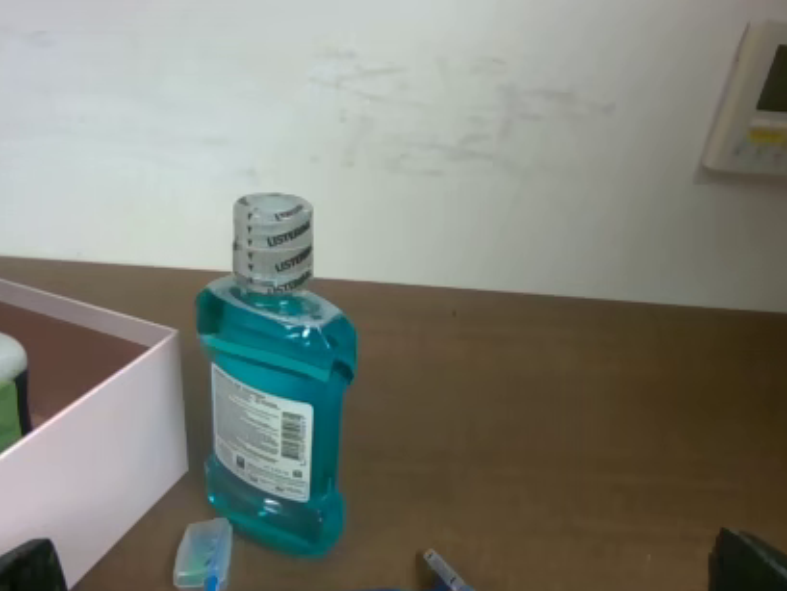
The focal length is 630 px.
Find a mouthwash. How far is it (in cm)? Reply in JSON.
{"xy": [278, 335], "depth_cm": 25.4}
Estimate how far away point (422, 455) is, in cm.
39.8
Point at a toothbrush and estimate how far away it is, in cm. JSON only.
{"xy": [204, 551], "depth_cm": 30.1}
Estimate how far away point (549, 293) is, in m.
0.646
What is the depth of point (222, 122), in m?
0.555
